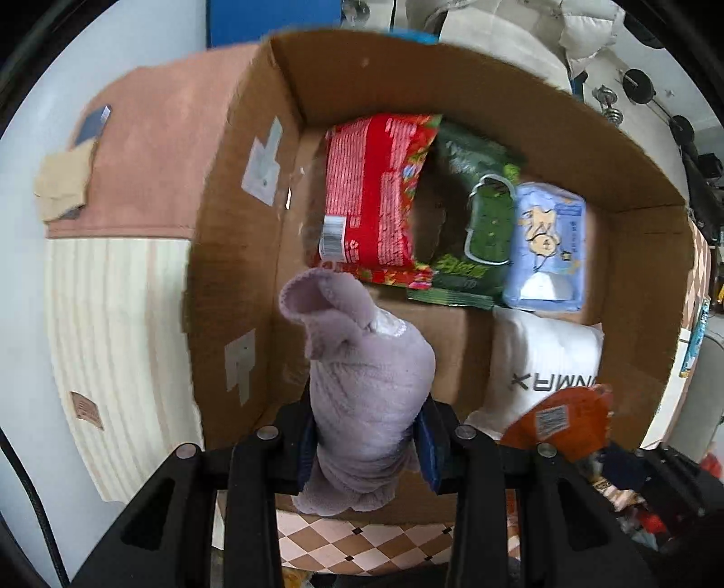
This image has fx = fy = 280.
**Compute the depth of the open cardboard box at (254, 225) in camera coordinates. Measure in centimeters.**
Roughly 15.1 cm.

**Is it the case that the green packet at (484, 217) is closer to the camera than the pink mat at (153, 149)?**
Yes.

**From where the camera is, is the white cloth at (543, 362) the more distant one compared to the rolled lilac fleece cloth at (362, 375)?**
Yes.

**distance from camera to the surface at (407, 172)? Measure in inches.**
Roughly 6.0 in.

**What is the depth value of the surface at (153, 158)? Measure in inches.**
Roughly 7.3 in.

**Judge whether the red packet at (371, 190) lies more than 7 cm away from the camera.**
Yes.

